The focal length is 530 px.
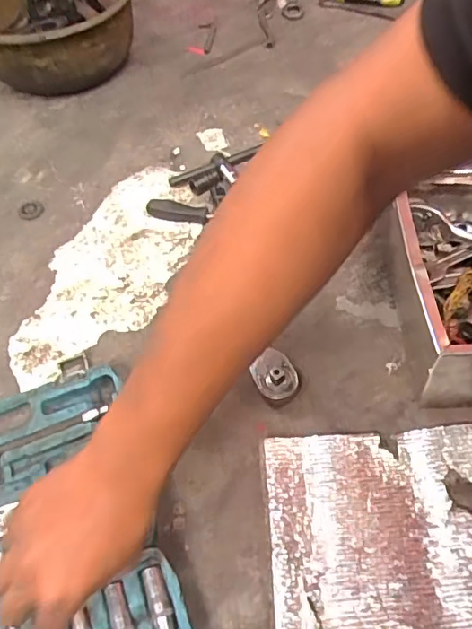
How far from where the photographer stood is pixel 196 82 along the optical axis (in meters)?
0.916

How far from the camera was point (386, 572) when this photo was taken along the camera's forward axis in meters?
0.452

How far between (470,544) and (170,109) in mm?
749

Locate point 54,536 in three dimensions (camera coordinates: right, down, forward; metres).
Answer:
(-0.113, 0.139, 0.345)

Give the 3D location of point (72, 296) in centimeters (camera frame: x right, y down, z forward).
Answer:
(-20.4, -2.3, 67.2)

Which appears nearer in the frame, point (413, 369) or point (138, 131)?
point (413, 369)

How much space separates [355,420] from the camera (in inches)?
21.50

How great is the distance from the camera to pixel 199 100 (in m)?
0.871

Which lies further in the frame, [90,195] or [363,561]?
[90,195]

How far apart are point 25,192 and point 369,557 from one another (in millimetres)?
648

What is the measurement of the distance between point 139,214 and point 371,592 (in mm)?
532

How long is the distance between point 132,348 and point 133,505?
0.291 m

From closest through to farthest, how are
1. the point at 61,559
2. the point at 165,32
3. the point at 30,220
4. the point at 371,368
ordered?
the point at 61,559 → the point at 371,368 → the point at 30,220 → the point at 165,32

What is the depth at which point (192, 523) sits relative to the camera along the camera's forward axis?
1.650 feet

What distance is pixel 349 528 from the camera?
18.59 inches

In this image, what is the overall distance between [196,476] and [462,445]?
0.258m

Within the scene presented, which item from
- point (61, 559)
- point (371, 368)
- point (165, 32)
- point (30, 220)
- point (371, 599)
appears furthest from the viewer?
point (165, 32)

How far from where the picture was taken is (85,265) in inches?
27.45

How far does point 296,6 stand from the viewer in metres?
1.018

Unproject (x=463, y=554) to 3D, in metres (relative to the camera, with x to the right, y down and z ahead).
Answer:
(0.195, 0.205, 0.451)

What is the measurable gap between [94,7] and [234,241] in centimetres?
82.5

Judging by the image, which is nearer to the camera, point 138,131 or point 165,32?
point 138,131

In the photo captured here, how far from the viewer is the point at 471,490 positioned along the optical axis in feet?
1.596
